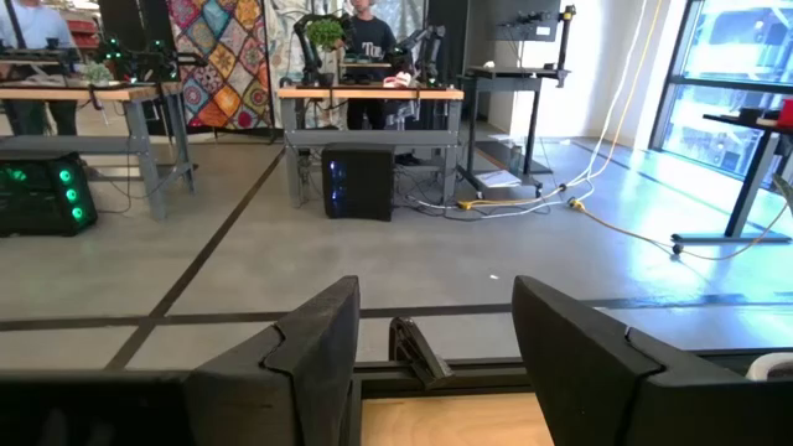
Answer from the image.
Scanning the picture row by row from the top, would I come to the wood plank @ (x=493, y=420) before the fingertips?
no
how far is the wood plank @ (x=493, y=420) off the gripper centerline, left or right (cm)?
5.7 right
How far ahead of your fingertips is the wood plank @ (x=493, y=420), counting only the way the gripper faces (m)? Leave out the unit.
0.128
